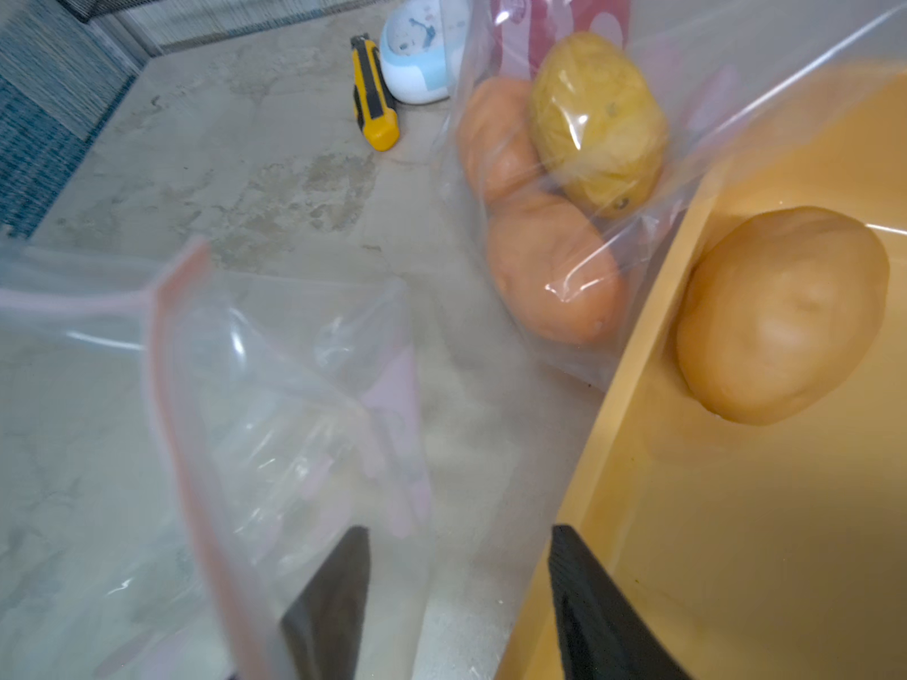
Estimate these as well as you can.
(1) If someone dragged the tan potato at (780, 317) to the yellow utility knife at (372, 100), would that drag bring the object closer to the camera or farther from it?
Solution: farther
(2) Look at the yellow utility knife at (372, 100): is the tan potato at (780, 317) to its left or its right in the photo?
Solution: right
